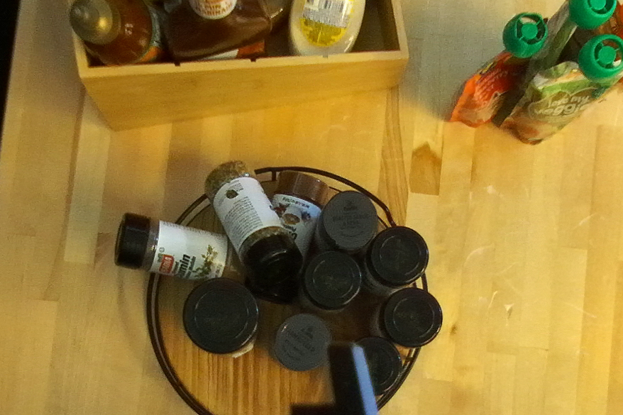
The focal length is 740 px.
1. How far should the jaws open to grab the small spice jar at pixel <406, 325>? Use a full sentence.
For the small spice jar at pixel <406, 325>, the width is 4.5 centimeters.
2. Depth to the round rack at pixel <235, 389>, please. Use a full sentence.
The round rack at pixel <235, 389> is at a depth of 66.3 centimeters.
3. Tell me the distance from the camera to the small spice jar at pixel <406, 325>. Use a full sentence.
The estimated depth of the small spice jar at pixel <406, 325> from the camera is 54.6 centimeters.
